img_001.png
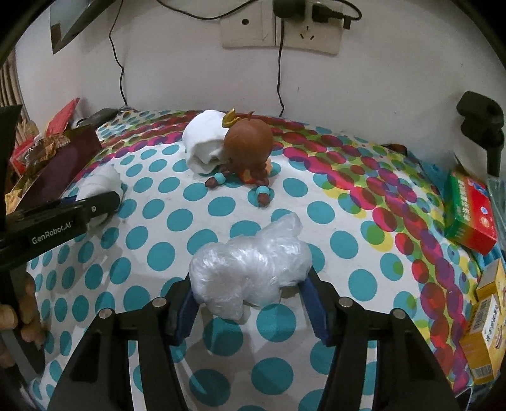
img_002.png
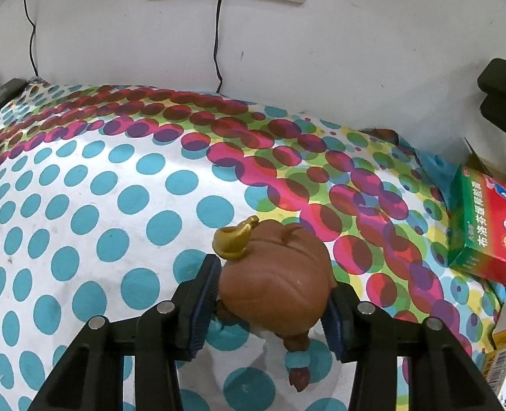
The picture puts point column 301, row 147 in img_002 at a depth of 19.9 centimetres.
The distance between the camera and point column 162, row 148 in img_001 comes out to 23.0 centimetres.
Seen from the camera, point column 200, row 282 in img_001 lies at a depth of 8.3 centimetres.
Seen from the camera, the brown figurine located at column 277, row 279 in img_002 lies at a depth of 7.8 centimetres.
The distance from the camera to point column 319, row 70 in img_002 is 20.1 centimetres.
